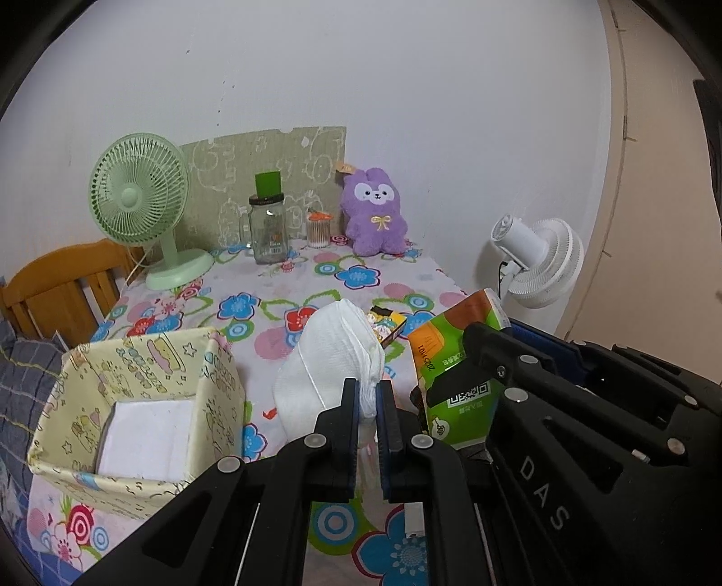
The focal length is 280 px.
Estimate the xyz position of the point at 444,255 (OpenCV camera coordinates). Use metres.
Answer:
(0.248, -0.183, 0.818)

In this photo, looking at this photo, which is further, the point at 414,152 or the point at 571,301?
the point at 571,301

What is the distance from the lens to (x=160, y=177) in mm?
324

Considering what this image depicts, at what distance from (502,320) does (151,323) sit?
0.501 metres

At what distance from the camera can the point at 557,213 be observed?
0.821 metres

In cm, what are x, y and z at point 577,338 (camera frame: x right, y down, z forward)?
(99.8, 10.8, 101.5)

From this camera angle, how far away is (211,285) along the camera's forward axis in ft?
1.572

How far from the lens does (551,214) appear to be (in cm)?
81.8

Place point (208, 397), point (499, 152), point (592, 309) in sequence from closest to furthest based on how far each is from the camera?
point (208, 397), point (499, 152), point (592, 309)

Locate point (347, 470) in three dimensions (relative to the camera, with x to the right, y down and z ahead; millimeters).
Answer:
(-5, 45, 71)

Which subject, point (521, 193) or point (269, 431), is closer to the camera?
point (269, 431)

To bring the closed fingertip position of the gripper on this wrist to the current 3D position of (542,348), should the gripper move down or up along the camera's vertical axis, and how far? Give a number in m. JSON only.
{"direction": "up", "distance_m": 0.020}

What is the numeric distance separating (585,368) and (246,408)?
29.3 centimetres

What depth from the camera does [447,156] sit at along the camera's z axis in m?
0.639

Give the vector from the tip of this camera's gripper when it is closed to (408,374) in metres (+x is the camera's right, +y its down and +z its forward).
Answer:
(0.053, 0.034, 0.186)

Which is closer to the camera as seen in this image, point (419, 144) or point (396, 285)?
point (396, 285)

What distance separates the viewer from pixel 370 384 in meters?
0.121

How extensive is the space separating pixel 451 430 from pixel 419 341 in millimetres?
53

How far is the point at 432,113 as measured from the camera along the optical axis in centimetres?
55.9

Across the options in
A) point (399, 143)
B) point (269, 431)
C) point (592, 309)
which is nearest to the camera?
point (269, 431)

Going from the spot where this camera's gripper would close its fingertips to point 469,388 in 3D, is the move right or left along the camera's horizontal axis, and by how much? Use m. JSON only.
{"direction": "right", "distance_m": 0.050}

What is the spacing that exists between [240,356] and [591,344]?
35.5cm

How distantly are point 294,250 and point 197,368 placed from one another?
1.396 ft

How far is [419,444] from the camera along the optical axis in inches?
2.99

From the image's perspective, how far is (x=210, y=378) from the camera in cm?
18.2

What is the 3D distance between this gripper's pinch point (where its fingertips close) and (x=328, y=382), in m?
0.019

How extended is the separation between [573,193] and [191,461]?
50.08 inches
